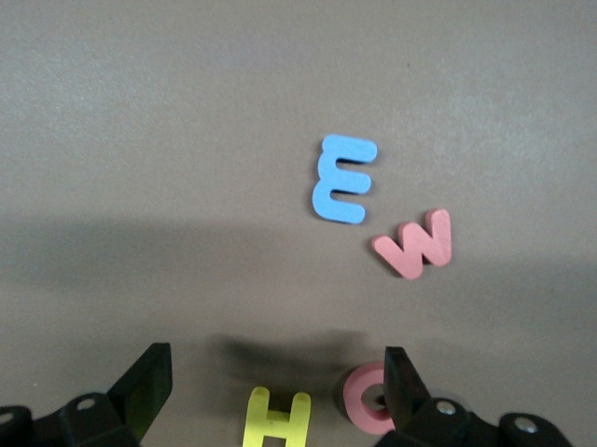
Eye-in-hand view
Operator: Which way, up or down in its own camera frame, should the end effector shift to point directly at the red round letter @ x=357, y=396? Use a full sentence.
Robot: In the gripper's camera frame, the direction toward the red round letter @ x=357, y=396 is down.
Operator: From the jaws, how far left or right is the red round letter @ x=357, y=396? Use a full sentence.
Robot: Laterally, the red round letter @ x=357, y=396 lies away from the gripper tips by 37 mm right.
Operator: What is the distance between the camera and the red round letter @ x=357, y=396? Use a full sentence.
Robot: The distance between the lens and the red round letter @ x=357, y=396 is 167 mm.
